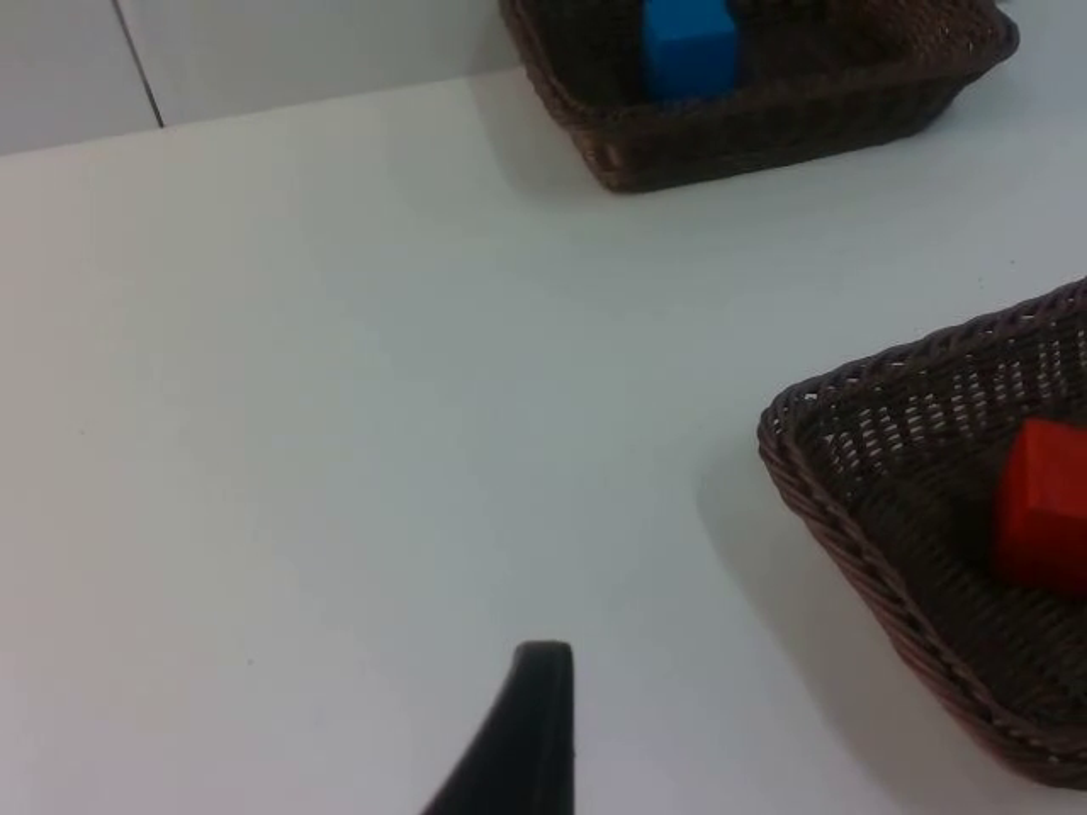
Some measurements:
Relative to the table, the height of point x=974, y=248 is 0.0 cm.
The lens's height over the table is 40.3 cm.
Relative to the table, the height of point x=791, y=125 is 3.9 cm.
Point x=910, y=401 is 4.3 cm above the table.
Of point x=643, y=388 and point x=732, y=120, point x=643, y=388 is lower.
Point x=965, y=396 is 3.5 cm above the table.
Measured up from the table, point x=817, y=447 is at 4.4 cm.
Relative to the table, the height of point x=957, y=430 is 2.0 cm.
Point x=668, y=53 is 6.4 cm above the table.
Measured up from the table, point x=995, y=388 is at 3.4 cm.
